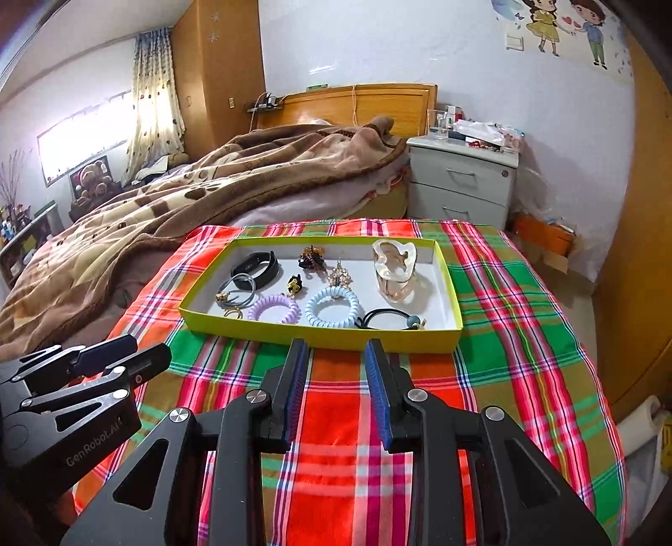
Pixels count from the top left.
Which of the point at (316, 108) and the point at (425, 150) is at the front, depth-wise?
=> point at (425, 150)
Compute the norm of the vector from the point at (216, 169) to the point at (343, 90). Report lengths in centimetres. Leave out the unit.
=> 88.6
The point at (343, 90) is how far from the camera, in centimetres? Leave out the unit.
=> 121.4
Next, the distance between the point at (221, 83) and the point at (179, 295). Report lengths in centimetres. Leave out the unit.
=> 200.0
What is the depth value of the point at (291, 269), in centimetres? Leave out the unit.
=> 33.0
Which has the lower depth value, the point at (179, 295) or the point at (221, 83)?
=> point at (179, 295)
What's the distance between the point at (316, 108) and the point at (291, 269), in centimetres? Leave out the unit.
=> 153.7
